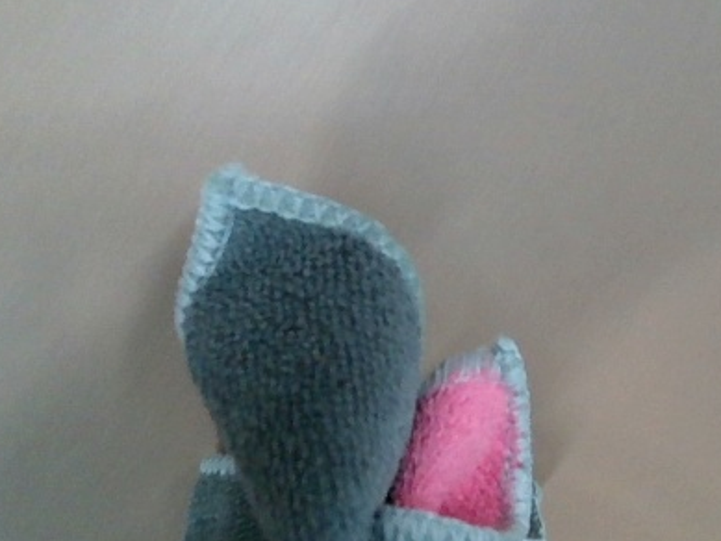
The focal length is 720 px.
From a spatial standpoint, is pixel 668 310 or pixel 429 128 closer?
pixel 429 128

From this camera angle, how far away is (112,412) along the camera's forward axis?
0.18 metres

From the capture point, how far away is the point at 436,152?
0.18 meters

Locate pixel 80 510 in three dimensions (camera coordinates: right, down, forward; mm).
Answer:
(-67, 58, 184)

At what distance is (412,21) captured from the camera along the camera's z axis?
0.559 feet

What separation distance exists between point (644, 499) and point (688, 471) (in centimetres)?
1.7

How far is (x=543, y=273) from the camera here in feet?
0.63

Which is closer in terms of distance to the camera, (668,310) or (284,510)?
(284,510)

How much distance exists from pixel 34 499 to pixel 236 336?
98 mm

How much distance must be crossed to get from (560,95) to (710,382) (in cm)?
10.1

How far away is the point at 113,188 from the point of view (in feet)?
0.55

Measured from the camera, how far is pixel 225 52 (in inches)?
6.52

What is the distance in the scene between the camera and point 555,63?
0.18 meters

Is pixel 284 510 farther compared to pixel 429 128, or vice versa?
pixel 429 128

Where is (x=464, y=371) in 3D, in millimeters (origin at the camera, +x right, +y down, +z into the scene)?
(19, 19, 131)

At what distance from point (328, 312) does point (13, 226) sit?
0.09 meters

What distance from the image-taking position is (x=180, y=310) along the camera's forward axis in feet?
0.42
